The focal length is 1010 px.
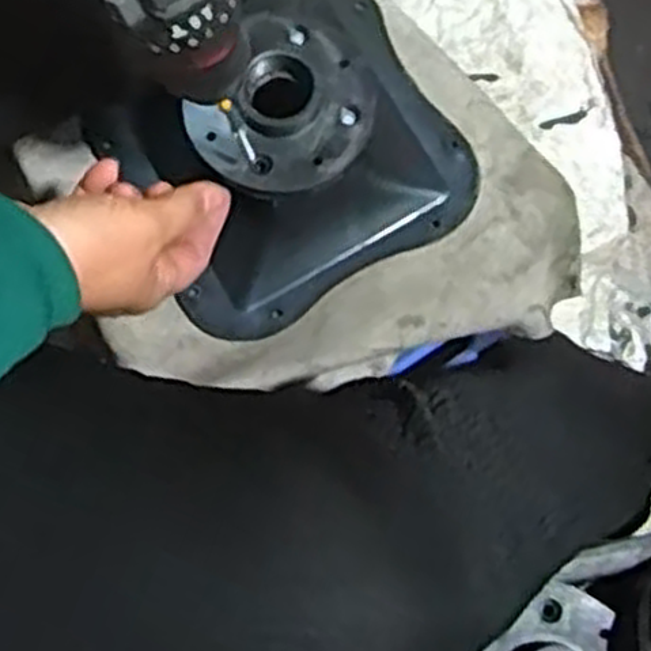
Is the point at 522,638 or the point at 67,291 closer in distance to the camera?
the point at 67,291

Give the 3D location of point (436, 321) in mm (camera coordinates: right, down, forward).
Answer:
(60, -2, 553)

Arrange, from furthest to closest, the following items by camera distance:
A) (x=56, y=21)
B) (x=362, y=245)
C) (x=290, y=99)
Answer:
(x=362, y=245), (x=290, y=99), (x=56, y=21)

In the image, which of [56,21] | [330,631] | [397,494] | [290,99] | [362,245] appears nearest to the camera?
[330,631]

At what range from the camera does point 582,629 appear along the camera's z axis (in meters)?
0.526

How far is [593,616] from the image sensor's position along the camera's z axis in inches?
20.77

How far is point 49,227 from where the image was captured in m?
0.394

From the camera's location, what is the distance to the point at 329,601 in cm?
34.8

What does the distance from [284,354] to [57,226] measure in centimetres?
18.3

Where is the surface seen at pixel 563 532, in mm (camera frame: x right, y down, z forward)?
(114, 99, 499)

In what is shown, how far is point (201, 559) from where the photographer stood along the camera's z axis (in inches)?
14.20

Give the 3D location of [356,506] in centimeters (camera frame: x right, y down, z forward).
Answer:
(1.1, 6.6, 37.4)

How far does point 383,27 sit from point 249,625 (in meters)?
0.373

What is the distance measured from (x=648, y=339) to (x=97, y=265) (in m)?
0.549

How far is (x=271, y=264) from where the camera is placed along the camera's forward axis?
551 mm

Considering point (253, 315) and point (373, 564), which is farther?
point (253, 315)

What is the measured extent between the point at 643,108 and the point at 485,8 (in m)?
0.159

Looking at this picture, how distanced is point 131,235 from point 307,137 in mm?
124

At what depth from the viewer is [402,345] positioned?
21.62 inches

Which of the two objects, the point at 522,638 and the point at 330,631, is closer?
the point at 330,631

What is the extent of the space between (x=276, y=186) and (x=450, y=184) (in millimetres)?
123

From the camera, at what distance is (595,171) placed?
0.809m

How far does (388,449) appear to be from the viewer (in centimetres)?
40.0
